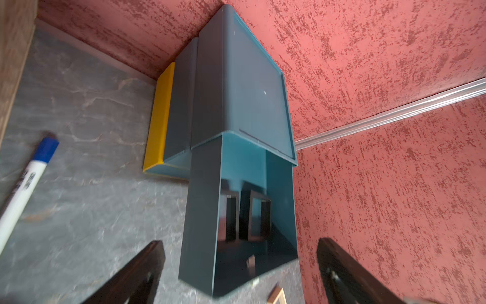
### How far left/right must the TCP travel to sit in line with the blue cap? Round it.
25 cm to the left.

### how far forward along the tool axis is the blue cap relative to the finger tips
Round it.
The blue cap is 14 cm ahead.

